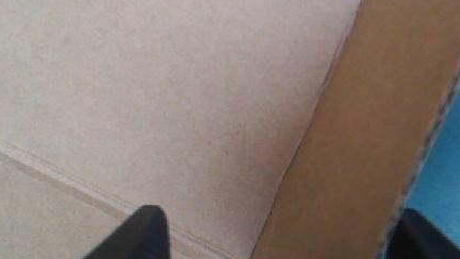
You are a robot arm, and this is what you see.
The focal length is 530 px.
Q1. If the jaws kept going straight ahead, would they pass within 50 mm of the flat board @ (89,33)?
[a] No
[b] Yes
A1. a

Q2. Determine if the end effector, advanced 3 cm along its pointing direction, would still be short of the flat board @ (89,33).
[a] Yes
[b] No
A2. a

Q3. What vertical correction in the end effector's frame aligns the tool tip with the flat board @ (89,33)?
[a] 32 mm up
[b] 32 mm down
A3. a

